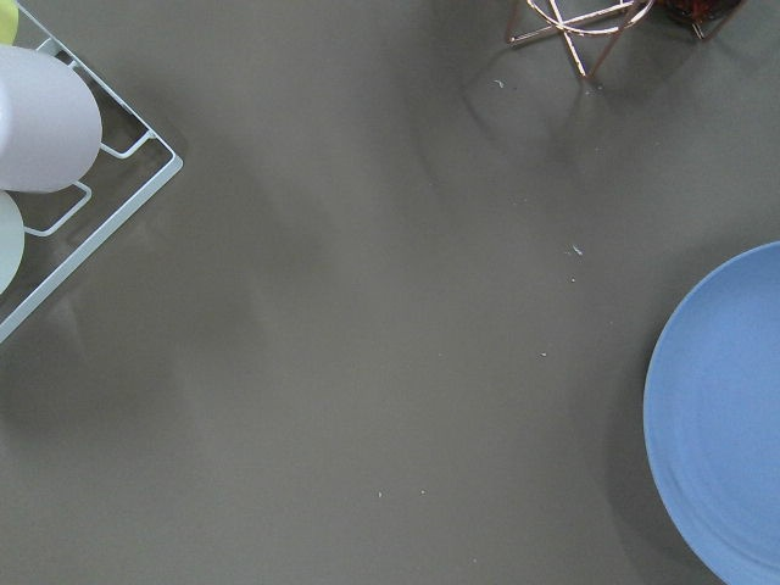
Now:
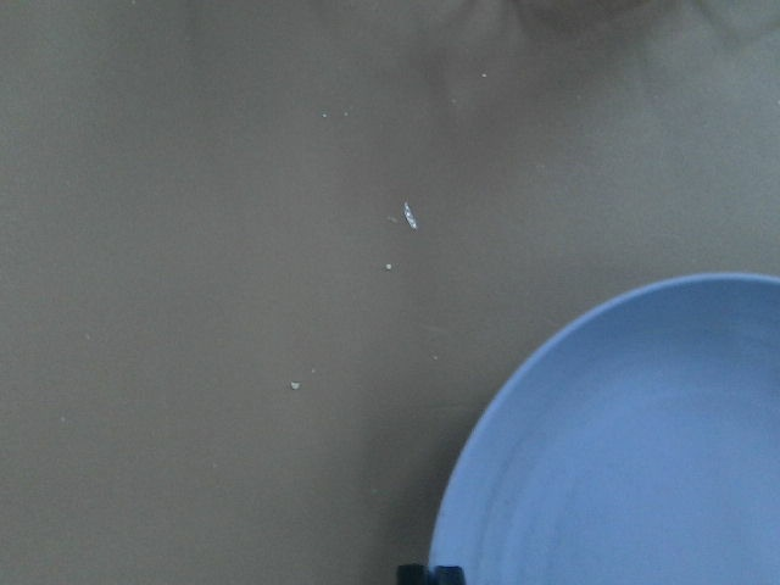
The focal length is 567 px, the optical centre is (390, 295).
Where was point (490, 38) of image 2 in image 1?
[594, 123]
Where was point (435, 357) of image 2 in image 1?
[611, 322]
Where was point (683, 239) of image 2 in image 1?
[741, 215]
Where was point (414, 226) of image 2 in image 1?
[580, 253]
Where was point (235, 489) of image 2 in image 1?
[530, 410]
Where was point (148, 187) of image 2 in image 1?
[439, 272]
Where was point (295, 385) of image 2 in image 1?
[543, 354]
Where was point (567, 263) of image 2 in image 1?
[672, 250]
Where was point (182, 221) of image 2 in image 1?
[461, 285]
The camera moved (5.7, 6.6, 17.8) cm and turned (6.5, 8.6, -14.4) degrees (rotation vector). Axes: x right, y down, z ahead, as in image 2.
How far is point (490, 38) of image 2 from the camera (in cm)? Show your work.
Same point in image 1: (594, 123)
Lens distortion: small
With the camera's turn undone = (594, 123) rotated by (-6.5, -8.6, 14.4) degrees = (525, 238)
Parallax in y = 238 - 38 = 200 px
Pixels from centre = 238 - 295 = -57 px
Depth = (focal length * move down - pixels from centre * move ahead) / parallax = (567 * 6.6 - (-57) * 17.8) / 200 = (3742.2 - (-1014.6)) / 200 = 4756.8 / 200 = 23.8 cm
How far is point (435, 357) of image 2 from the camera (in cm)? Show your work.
Same point in image 1: (611, 322)
Lens distortion: small
With the camera's turn undone = (611, 322) rotated by (-6.5, -8.6, 14.4) degrees = (500, 426)
Parallax in y = 426 - 357 = 69 px
Pixels from centre = 426 - 295 = 131 px
Depth = (focal length * move down - pixels from centre * move ahead) / parallax = (567 * 6.6 - 131 * 17.8) / 69 = (3742.2 - 2331.8) / 69 = 1410.4 / 69 = 20.4 cm
